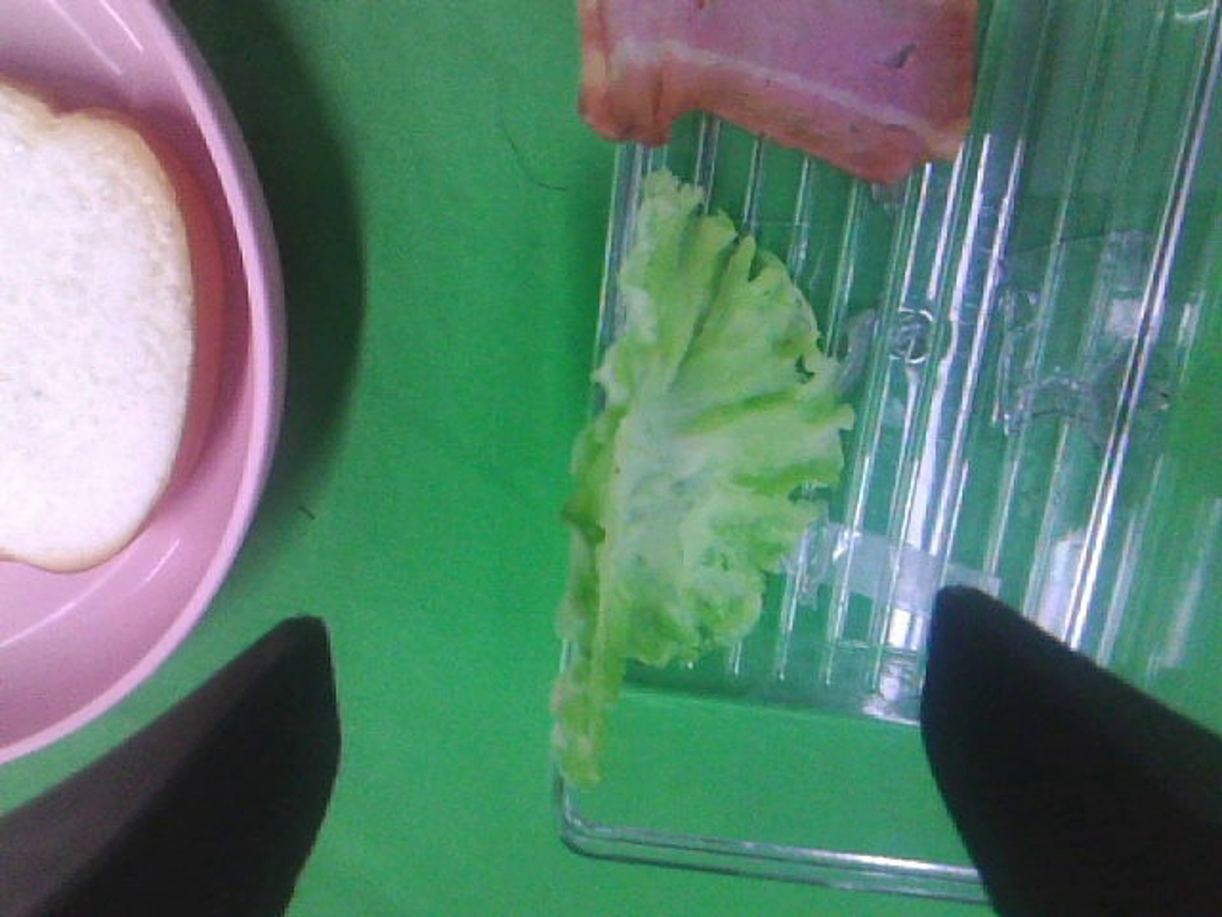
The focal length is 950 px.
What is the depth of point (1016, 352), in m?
0.21
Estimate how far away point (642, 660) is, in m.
0.22
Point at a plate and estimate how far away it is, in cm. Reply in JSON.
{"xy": [86, 635], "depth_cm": 21.9}
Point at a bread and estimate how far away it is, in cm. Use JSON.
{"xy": [100, 266], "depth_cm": 18.5}
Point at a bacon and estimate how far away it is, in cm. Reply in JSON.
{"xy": [860, 85], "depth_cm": 18.9}
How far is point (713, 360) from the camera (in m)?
0.21
